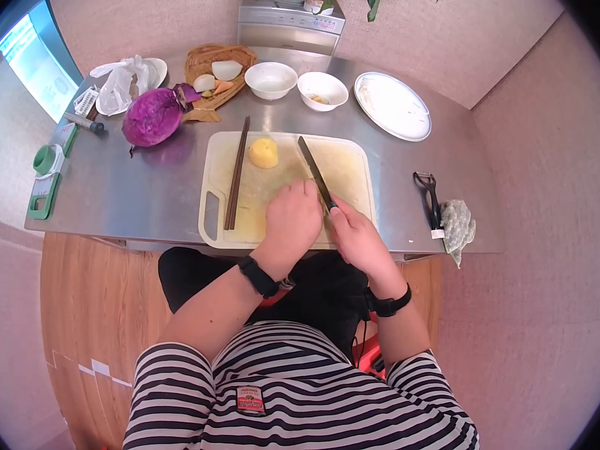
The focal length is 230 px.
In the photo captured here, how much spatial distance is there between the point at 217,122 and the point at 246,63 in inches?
8.47

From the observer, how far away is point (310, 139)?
18.48 inches

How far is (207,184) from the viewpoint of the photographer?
0.400m

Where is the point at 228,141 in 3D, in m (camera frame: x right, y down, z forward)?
(-0.142, -0.168, 0.426)

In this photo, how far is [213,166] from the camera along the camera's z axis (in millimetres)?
409

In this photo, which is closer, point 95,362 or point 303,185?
point 303,185

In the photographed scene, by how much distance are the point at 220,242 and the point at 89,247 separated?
49.64 inches

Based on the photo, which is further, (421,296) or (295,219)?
(421,296)

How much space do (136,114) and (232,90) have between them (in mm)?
231

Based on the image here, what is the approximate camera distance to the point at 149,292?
0.979m

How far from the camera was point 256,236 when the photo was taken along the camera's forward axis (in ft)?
1.279

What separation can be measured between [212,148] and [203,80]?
178 millimetres

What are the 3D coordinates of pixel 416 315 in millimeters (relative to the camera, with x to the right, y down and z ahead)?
(200, 151, 332)

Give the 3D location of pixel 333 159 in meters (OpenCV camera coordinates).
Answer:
(0.070, -0.136, 0.465)

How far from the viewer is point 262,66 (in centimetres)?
45.4

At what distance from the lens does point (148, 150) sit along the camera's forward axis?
1.340ft

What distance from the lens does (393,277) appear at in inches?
12.77

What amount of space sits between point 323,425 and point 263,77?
2.186 ft

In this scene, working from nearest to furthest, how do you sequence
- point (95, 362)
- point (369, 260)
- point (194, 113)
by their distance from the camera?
point (369, 260), point (194, 113), point (95, 362)

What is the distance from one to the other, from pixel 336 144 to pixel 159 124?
36.2cm

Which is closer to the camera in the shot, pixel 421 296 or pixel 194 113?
pixel 194 113

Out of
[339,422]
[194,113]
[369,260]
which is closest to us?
[339,422]

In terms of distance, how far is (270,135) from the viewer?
1.443 feet
